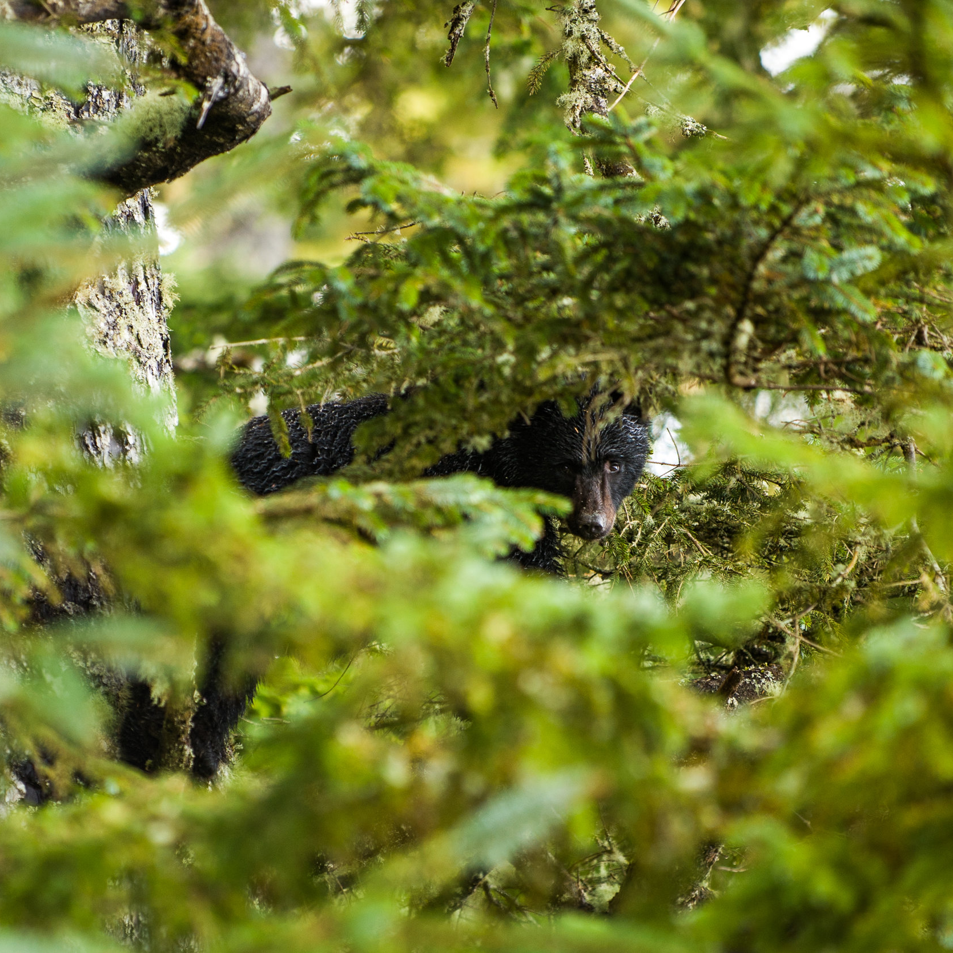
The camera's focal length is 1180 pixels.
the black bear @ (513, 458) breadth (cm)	44
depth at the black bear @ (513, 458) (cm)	213
